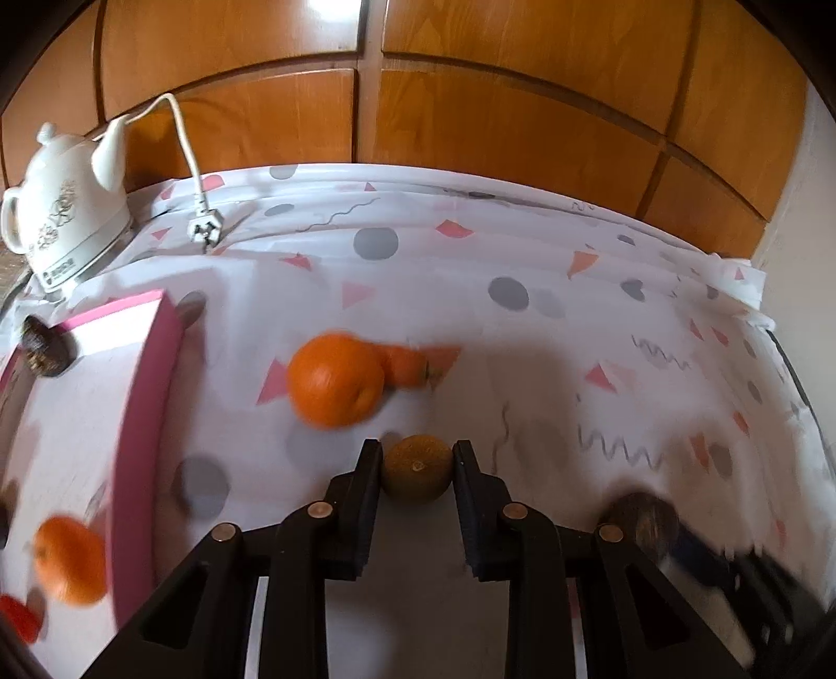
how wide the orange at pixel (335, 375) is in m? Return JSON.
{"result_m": 0.038}
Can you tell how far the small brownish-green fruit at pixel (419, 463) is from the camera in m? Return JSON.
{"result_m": 0.106}
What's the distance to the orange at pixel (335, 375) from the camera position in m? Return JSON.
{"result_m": 0.114}
